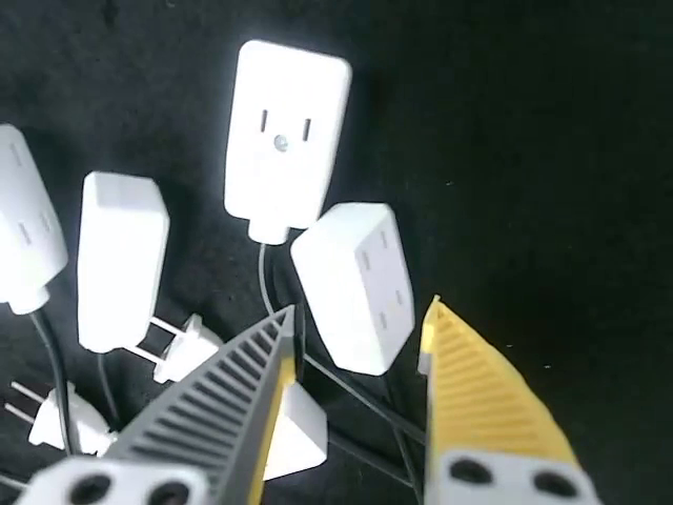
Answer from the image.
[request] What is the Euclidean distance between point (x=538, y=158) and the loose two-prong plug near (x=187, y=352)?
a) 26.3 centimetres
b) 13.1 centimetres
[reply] b
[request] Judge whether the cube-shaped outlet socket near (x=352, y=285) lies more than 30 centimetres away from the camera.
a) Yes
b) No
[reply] b
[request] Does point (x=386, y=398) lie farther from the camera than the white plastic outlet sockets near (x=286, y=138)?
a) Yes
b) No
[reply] a
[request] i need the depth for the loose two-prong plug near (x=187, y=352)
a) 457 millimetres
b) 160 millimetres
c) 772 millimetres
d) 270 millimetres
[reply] b
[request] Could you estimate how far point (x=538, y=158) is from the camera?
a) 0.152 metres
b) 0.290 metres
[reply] a
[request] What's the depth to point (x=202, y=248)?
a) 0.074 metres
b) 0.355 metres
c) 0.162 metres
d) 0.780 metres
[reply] c
